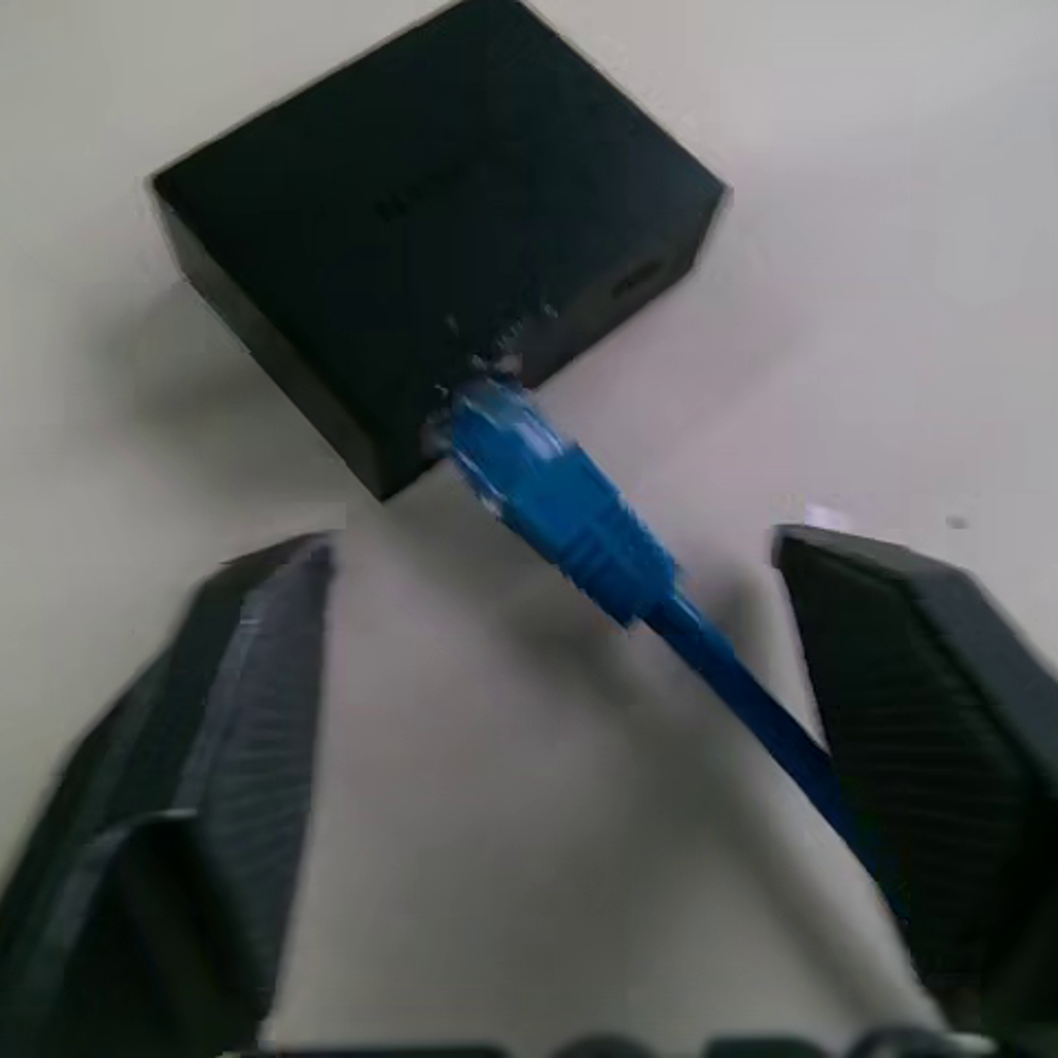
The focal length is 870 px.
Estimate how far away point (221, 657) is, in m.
0.069
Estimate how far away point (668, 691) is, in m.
0.104
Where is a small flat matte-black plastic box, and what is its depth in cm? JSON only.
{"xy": [444, 208], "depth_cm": 10.6}
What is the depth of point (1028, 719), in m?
0.062
